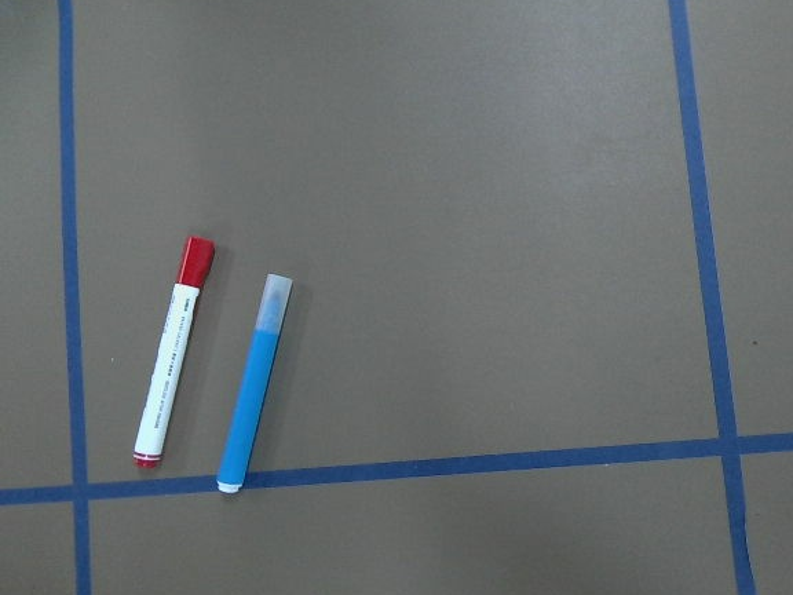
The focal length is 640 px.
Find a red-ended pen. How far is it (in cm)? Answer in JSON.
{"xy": [197, 258], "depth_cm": 39.4}
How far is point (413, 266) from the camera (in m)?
0.390
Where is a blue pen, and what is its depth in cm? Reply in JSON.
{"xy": [277, 292], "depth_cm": 38.7}
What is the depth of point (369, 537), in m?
0.378
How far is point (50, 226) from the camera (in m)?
0.418
